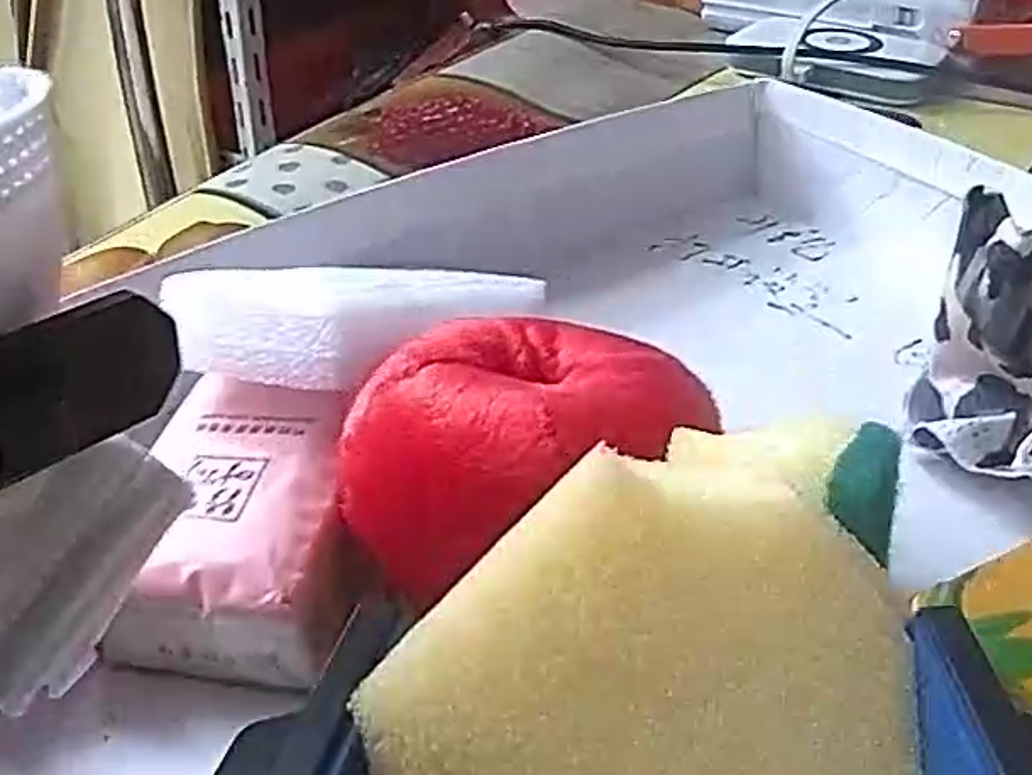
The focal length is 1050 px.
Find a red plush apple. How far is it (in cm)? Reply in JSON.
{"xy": [479, 412], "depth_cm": 17.5}
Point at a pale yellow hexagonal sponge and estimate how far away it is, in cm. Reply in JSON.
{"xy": [648, 742], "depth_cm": 9.9}
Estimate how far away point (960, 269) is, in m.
0.212
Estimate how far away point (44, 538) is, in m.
0.125
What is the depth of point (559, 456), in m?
0.170
